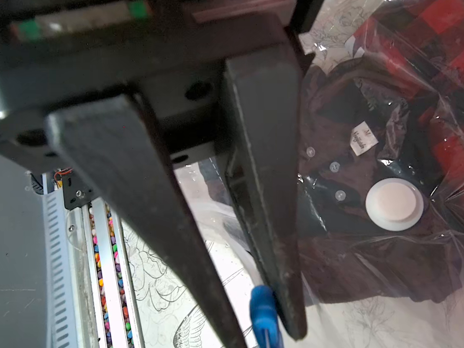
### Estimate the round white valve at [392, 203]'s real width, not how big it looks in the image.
About 0.062 meters.

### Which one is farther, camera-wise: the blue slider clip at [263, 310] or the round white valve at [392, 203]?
The round white valve.

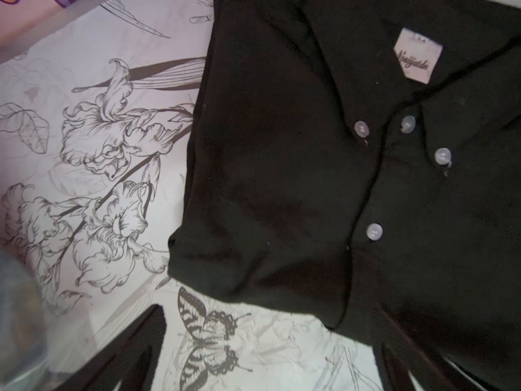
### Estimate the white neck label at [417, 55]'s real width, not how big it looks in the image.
About 0.033 meters.

